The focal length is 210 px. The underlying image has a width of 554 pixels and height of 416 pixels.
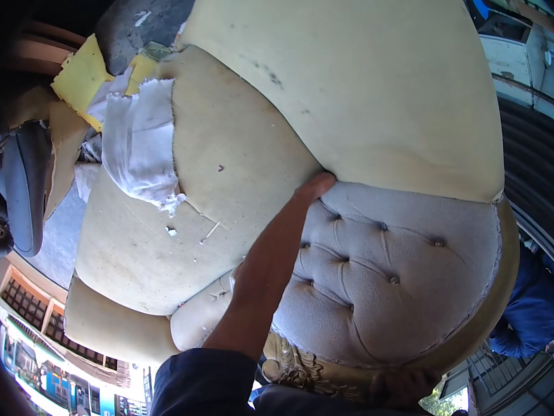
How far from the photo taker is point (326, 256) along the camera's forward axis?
0.447 metres

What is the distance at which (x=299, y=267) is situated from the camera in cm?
48.1

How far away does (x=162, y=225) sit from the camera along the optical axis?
0.459 meters

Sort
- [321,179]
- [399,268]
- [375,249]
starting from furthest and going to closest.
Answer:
[321,179] → [375,249] → [399,268]

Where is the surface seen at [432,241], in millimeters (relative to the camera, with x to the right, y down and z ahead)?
(264, 56, 289)

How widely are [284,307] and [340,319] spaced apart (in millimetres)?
139

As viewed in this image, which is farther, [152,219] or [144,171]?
[152,219]

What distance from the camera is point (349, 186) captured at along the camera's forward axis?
444mm

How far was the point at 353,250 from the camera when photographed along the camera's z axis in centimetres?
41.4

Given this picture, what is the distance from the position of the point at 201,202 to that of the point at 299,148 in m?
0.248

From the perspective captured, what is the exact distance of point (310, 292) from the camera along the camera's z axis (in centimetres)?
42.2

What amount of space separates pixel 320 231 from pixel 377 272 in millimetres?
185

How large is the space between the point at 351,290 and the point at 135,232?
524 mm

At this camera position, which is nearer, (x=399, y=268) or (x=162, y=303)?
(x=399, y=268)

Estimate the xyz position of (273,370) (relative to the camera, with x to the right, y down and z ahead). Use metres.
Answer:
(-0.018, 0.397, 0.413)

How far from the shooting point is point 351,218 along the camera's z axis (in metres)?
0.441

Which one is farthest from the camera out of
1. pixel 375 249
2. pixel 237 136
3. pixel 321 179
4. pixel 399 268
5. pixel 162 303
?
pixel 162 303

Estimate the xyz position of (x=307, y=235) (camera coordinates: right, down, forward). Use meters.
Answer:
(0.077, 0.069, 0.531)

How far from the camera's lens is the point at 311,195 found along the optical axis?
1.401 feet

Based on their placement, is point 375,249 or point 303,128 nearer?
point 375,249

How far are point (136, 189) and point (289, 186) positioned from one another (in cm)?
35.0

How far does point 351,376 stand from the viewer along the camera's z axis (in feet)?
0.934

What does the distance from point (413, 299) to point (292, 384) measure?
0.330 meters
